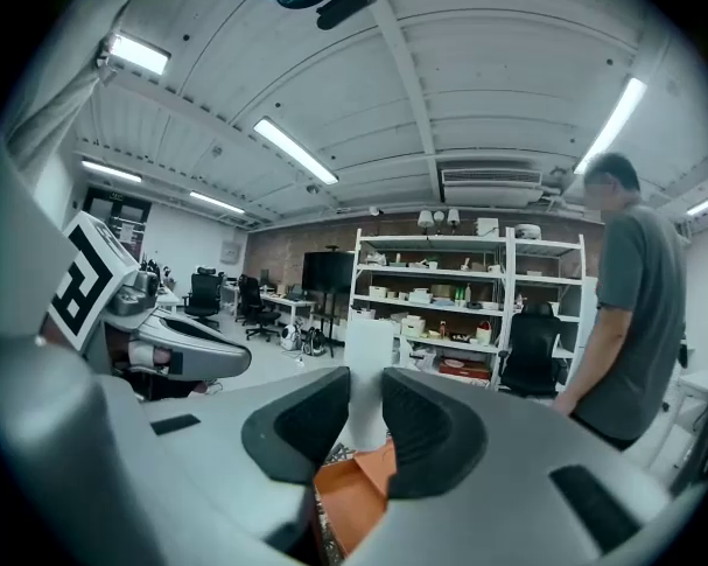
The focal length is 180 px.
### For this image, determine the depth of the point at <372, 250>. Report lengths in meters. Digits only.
2.87

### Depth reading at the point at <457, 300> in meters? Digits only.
1.83

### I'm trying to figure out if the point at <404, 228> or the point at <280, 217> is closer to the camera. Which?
point at <404, 228>

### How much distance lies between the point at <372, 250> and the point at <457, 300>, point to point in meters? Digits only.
1.56

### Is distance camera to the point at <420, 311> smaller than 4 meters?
yep

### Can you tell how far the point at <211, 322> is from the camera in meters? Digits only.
3.01

